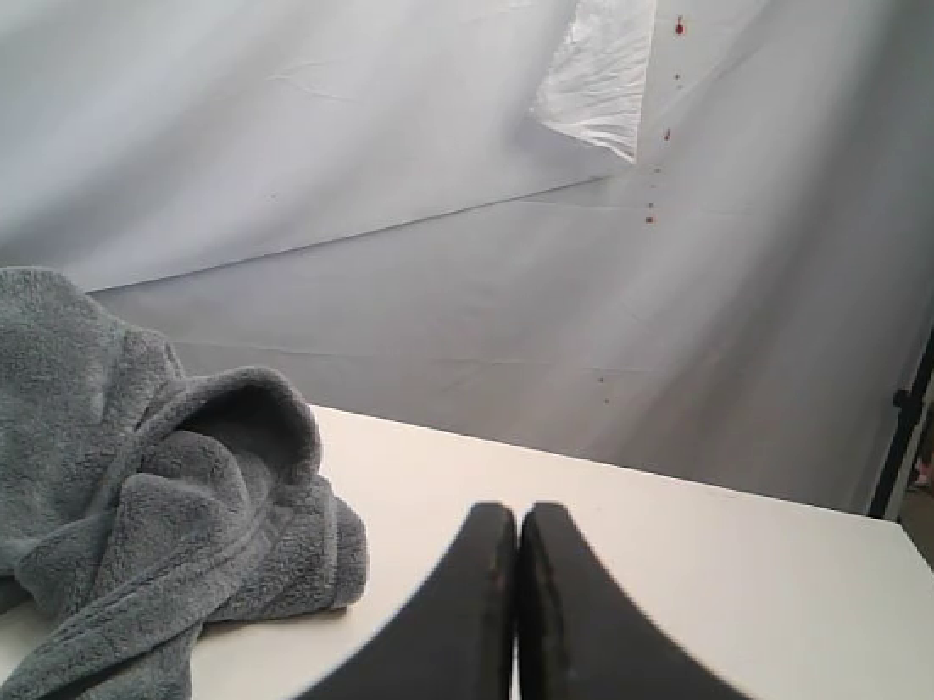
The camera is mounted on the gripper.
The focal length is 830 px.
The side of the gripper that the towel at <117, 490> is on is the left.
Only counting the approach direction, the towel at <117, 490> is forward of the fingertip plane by 12 in.
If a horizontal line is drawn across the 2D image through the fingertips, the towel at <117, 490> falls above it.
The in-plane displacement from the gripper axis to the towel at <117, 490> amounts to 8 in to the left and 6 in down.
